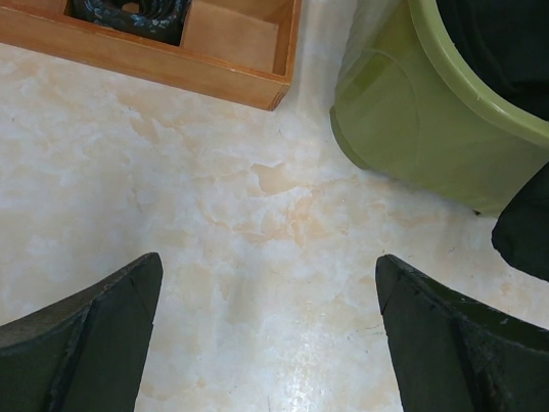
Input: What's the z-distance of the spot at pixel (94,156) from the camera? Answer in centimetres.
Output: 30.8
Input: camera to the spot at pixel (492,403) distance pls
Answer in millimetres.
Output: 72
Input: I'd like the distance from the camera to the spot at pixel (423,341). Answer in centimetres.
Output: 10.3
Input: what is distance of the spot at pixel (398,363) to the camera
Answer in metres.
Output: 0.124
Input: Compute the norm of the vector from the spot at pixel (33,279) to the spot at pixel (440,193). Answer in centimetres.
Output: 33.8
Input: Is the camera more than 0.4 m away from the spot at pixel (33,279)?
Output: No.
